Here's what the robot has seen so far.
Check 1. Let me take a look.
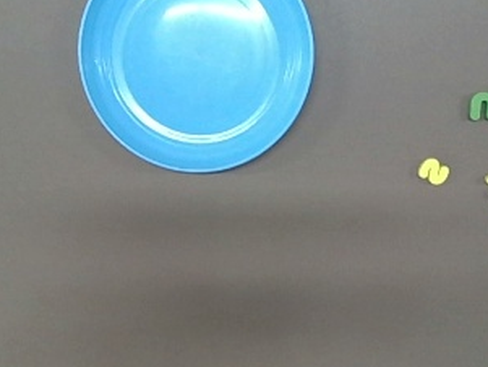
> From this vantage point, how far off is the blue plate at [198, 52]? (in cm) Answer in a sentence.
The distance from the camera to the blue plate at [198, 52] is 54.0 cm.
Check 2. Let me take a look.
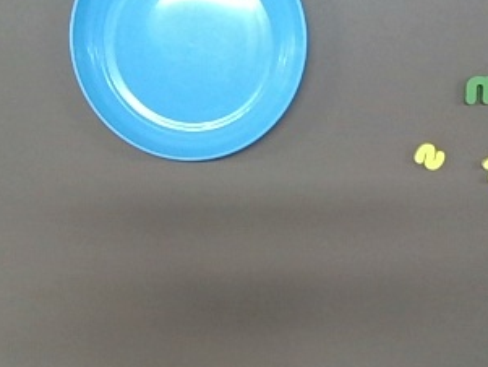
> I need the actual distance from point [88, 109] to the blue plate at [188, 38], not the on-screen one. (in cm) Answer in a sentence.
The actual distance between point [88, 109] and the blue plate at [188, 38] is close to 11.0 cm.
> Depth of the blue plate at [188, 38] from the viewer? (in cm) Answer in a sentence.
The image puts the blue plate at [188, 38] at a depth of 53.6 cm.
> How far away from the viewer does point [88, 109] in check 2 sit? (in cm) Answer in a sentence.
The estimated depth of point [88, 109] in check 2 from the camera is 55.7 cm.
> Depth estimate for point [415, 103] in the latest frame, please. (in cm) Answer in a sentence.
Measured from the camera, point [415, 103] in the latest frame is 54.3 cm away.
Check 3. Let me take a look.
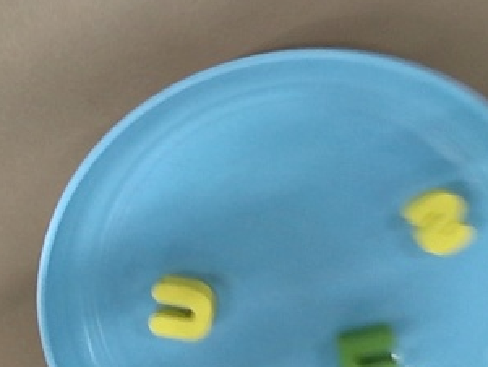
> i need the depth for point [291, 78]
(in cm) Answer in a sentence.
By my estimate, point [291, 78] is 21.4 cm from the camera.
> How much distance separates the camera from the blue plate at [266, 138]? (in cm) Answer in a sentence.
In this image, the depth of the blue plate at [266, 138] is roughly 22.9 cm.
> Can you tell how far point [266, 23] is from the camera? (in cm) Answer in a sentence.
Point [266, 23] has a depth from the camera of 22.3 cm.
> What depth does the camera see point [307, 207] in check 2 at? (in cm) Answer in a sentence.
In camera coordinates, point [307, 207] in check 2 has a depth of 56.6 cm.
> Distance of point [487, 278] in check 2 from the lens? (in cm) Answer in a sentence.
Point [487, 278] in check 2 appears at a camera distance of 57.1 cm.
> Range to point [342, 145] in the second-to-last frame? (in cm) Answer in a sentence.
The z-distance from the camera to point [342, 145] in the second-to-last frame is 55.3 cm.
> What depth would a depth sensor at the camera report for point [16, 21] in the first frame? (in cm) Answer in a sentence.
Along the camera's viewing axis, point [16, 21] in the first frame is 54.7 cm out.
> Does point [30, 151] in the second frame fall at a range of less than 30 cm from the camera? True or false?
False.
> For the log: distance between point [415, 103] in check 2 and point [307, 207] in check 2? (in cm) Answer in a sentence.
The distance separating point [415, 103] in check 2 and point [307, 207] in check 2 is roughly 13.2 cm.
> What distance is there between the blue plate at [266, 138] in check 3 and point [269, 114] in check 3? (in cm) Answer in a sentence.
A straight line from the blue plate at [266, 138] in check 3 to point [269, 114] in check 3 would be 1.0 cm long.
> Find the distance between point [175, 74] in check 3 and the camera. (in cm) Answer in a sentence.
Point [175, 74] in check 3 appears at a camera distance of 22.8 cm.
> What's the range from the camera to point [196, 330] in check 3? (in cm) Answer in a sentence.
Point [196, 330] in check 3 is at a depth of 24.5 cm.
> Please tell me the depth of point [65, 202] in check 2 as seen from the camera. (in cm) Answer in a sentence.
From where the picture was taken, point [65, 202] in check 2 is about 57.5 cm away.
